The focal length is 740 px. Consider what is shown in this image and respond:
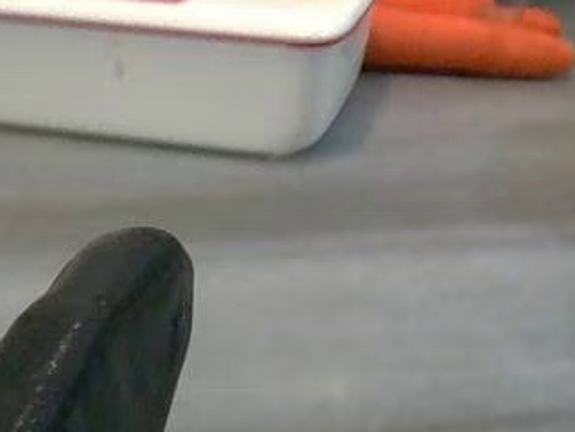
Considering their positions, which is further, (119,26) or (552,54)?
(552,54)

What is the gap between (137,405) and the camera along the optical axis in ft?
0.267

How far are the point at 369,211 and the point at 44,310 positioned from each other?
18.5cm

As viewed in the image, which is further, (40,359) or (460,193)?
(460,193)

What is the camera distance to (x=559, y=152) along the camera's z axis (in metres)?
0.286

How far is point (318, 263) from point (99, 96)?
12.8 centimetres

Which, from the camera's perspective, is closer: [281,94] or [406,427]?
[406,427]

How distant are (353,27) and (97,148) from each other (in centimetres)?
11.2

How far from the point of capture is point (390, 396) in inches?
7.09

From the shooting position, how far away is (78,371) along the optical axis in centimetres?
6.9

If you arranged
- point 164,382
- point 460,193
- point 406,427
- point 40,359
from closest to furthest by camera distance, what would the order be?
1. point 40,359
2. point 164,382
3. point 406,427
4. point 460,193

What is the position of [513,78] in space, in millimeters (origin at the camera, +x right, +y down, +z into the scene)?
(112, -69, 355)

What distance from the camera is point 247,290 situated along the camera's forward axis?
0.220 metres

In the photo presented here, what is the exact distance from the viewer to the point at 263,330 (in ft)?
0.670

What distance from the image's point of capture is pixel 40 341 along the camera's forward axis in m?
0.072

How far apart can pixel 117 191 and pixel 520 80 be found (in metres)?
0.201

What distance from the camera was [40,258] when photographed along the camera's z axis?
0.784 feet

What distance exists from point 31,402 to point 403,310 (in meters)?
0.153

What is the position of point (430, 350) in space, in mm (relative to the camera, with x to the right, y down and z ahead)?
(38, 36, 193)

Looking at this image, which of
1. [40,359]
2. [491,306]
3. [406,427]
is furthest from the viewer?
[491,306]

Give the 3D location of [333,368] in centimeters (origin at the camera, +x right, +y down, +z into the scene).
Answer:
(1.2, 4.0, 19.0)

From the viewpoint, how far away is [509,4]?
47.5 centimetres
